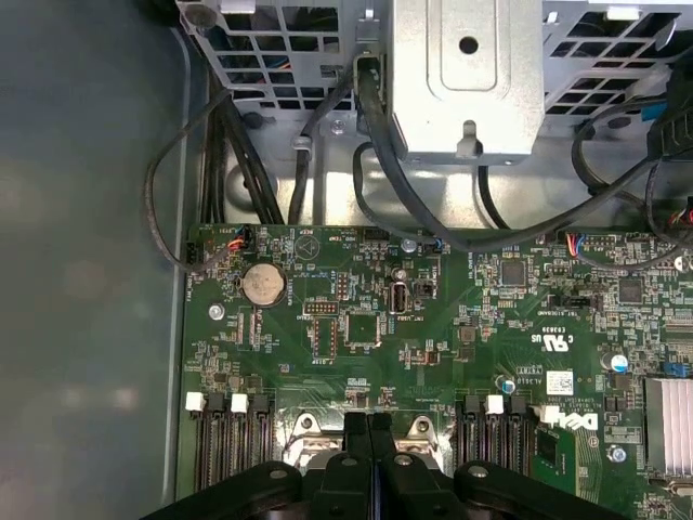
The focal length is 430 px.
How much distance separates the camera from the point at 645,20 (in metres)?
0.149

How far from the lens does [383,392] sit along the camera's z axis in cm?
20.8

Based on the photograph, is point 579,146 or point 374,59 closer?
point 374,59

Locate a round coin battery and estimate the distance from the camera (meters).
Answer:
(262,284), 0.207 meters

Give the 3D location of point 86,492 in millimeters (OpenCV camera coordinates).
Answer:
(-85, 75, 139)

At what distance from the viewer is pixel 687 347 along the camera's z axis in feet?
0.680

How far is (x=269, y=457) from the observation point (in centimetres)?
20.3

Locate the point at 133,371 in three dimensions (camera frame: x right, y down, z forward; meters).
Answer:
(-0.084, 0.042, 0.170)

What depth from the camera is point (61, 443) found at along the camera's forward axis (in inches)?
4.97

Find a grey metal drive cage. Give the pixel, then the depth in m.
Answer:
(466, 76), 0.136 m

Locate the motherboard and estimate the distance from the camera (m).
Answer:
(433, 326), 0.211 m

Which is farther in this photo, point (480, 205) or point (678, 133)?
point (480, 205)

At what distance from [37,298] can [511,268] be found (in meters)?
0.192

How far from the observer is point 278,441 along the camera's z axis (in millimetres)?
206

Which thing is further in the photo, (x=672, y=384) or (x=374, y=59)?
(x=672, y=384)

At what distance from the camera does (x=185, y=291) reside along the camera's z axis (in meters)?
0.214

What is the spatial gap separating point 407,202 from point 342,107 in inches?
3.49

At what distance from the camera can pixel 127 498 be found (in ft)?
0.546

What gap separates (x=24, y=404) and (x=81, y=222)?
5.5cm

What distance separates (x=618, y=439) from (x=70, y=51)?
0.271 m
